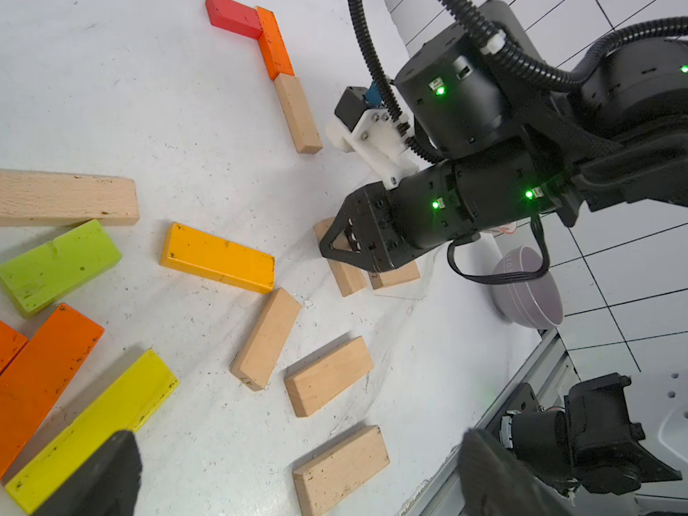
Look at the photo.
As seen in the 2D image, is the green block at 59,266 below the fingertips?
no
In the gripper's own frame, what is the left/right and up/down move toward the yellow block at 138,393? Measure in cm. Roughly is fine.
left 9, down 9
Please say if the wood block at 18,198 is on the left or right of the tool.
left
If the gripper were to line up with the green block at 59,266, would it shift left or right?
left
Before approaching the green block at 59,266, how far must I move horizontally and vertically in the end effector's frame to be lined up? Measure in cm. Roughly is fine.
left 14, down 3
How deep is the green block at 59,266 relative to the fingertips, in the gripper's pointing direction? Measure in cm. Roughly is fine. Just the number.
13
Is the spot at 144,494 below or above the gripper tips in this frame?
below
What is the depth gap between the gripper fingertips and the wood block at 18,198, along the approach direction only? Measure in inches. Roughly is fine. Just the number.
6
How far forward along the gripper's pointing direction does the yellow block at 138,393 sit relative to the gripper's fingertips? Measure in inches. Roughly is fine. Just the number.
4
